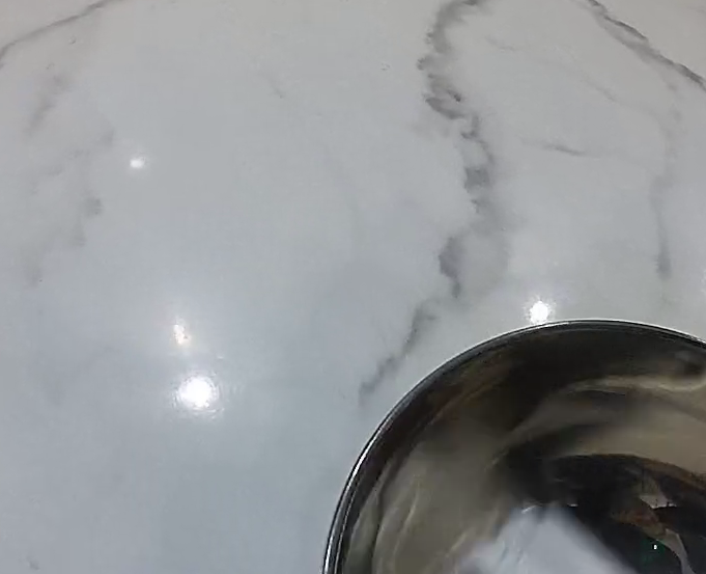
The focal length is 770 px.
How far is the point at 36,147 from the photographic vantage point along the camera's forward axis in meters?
0.283

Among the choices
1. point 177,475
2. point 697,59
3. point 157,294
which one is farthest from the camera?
point 697,59

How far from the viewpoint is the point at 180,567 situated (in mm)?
180

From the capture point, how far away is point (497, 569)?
0.565 ft

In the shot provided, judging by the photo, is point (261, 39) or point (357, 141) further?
point (261, 39)

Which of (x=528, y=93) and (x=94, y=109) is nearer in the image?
(x=94, y=109)

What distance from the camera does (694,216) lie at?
0.292 metres

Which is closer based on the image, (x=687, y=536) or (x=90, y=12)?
(x=687, y=536)

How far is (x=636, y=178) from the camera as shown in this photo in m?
0.302

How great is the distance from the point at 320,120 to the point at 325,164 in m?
0.028

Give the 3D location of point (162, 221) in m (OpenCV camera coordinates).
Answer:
(-0.064, -0.024, 0.259)

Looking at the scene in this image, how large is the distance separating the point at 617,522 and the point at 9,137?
0.849ft

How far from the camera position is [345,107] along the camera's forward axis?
1.019 ft

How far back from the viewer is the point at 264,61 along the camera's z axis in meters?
0.330

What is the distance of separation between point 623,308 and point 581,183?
6.4cm

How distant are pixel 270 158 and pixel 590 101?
0.497 ft

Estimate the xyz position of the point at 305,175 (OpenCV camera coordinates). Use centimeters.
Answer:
(-1.7, -4.0, 27.9)

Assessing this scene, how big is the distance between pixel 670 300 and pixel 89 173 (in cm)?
21.3

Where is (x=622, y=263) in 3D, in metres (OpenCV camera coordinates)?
(0.096, -0.011, 0.267)

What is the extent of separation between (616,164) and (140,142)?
0.189m

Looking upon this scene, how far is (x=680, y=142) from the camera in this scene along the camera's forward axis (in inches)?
12.84

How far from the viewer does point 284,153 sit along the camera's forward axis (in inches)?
11.33

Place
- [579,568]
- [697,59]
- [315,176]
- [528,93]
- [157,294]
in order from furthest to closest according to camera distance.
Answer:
[697,59]
[528,93]
[315,176]
[157,294]
[579,568]
